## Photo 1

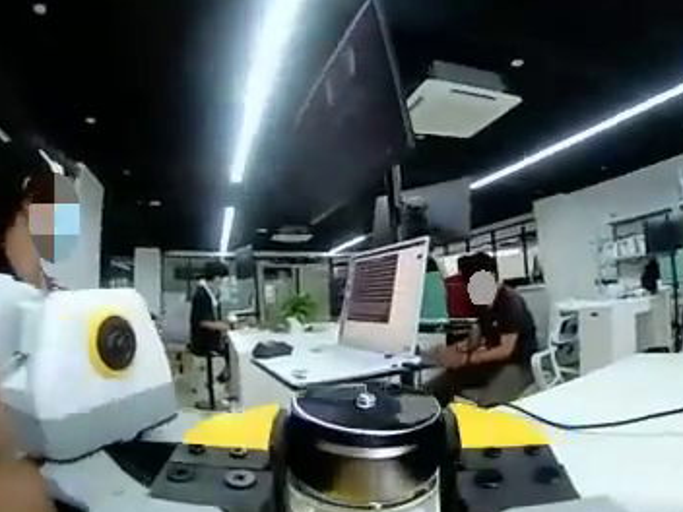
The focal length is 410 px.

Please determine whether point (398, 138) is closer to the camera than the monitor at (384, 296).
Yes.
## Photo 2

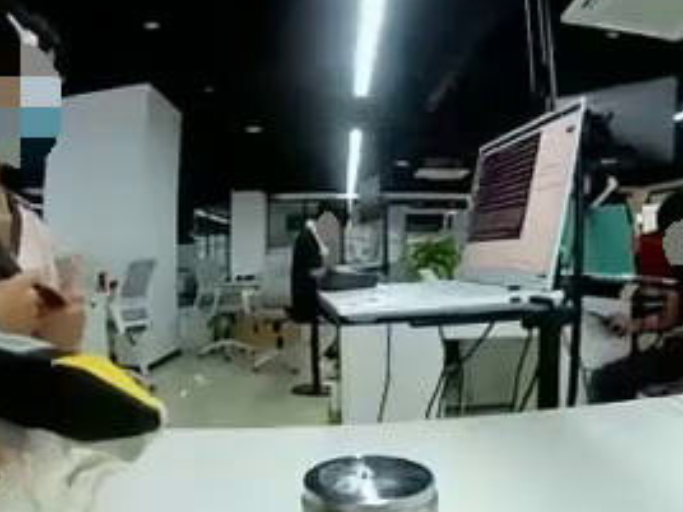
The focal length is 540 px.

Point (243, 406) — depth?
11.6 feet.
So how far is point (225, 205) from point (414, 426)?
18.4 feet.
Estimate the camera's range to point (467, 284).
2.7 feet.
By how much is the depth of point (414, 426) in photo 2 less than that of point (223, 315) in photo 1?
11.4 feet.
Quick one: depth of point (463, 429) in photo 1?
0.3 feet.
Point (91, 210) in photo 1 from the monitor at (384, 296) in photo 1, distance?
17.0 feet.
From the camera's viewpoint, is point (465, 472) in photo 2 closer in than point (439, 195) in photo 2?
Yes.
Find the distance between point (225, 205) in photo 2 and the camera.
19.3 feet.
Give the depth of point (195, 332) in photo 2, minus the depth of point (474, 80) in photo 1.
8.6 feet.
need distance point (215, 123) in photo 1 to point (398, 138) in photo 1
11.3 feet.
